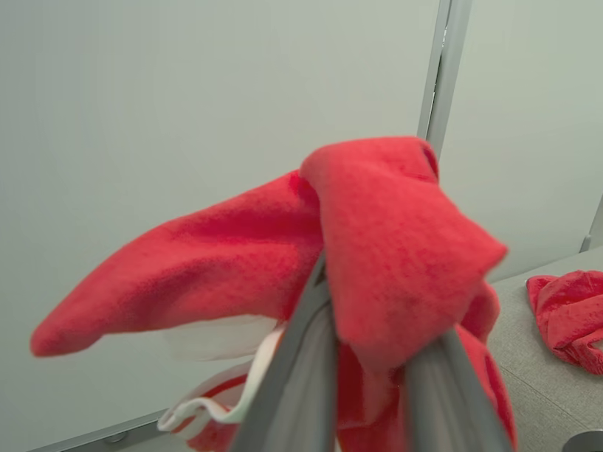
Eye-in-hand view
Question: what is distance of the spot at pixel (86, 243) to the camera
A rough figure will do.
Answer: approx. 52 centimeters

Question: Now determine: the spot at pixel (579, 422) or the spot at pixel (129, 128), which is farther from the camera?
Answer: the spot at pixel (129, 128)

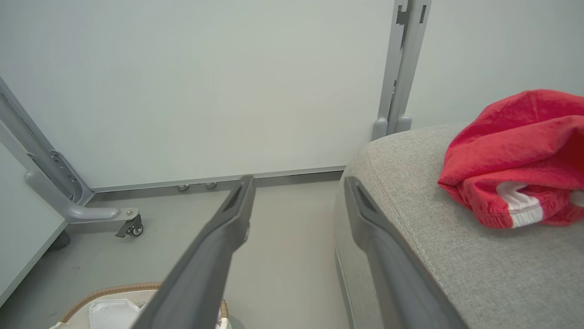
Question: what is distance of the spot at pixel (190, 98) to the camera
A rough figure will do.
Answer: approx. 57 centimeters

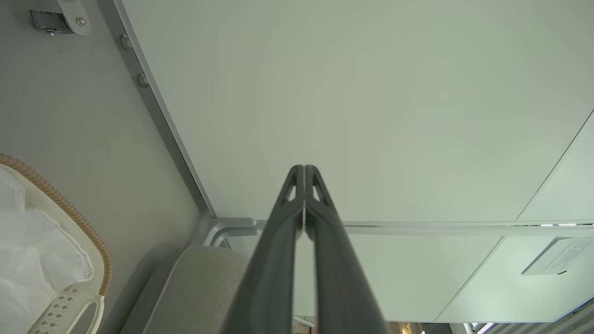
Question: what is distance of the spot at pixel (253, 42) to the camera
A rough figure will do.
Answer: approx. 50 centimeters

